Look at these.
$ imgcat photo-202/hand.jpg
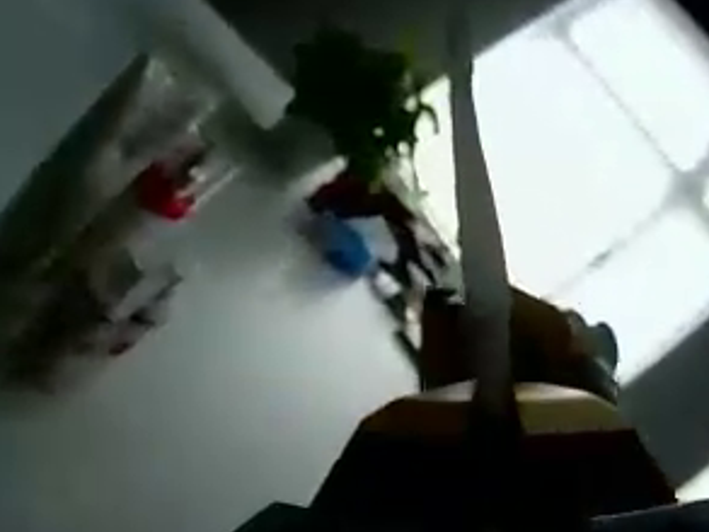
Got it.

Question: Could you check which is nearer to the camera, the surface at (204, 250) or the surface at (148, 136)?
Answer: the surface at (148, 136)

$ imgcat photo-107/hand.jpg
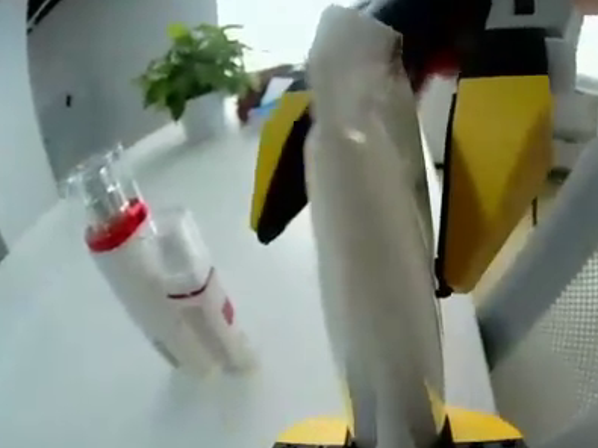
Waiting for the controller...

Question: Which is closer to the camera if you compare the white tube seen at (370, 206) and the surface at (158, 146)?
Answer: the white tube seen at (370, 206)

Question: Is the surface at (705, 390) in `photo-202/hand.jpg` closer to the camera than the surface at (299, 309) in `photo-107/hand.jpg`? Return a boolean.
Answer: false

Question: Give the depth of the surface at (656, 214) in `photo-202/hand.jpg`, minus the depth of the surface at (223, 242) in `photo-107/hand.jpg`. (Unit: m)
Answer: 1.65 m

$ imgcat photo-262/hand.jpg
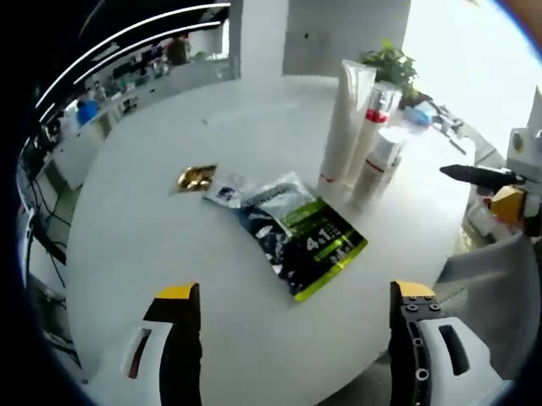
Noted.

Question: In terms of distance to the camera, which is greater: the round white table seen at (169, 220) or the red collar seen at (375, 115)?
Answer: the round white table

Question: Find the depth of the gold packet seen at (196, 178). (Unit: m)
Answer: 0.27 m

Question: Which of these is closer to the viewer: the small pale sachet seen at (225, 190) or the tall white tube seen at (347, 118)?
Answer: the tall white tube

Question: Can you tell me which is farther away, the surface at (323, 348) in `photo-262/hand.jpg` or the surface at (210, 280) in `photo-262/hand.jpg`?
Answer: the surface at (210, 280) in `photo-262/hand.jpg`

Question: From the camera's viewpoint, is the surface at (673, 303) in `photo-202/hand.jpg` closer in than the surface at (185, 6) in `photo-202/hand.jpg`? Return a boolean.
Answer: false

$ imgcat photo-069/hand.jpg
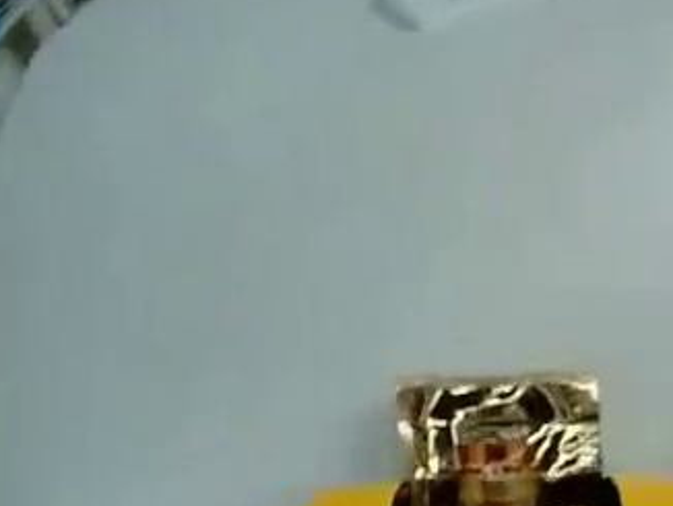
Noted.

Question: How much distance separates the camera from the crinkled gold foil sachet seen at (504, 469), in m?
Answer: 0.11 m

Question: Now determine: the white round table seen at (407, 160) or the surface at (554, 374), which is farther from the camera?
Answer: the white round table seen at (407, 160)

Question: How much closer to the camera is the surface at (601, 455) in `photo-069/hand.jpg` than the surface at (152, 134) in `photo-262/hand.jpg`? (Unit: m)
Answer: 0.28 m

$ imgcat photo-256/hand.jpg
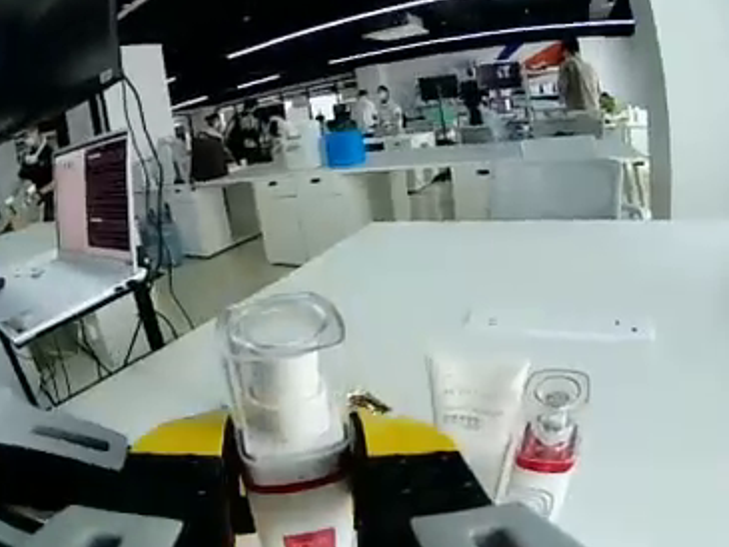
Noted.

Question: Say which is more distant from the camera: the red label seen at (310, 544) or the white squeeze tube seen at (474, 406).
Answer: the white squeeze tube

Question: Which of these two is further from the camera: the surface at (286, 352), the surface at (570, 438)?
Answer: the surface at (570, 438)

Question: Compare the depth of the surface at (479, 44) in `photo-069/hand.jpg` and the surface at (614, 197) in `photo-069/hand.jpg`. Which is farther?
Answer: the surface at (479, 44) in `photo-069/hand.jpg`

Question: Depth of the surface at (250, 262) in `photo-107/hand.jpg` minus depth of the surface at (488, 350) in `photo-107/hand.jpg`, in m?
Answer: 0.12 m

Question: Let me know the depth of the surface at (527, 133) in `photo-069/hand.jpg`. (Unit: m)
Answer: 0.17 m

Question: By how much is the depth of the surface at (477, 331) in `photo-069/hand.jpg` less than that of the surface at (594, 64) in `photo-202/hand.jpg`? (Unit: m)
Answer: 2.00 m

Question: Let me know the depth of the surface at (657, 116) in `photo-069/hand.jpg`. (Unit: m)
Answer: 0.15 m

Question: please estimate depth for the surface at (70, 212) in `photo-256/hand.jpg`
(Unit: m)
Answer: 0.69 m

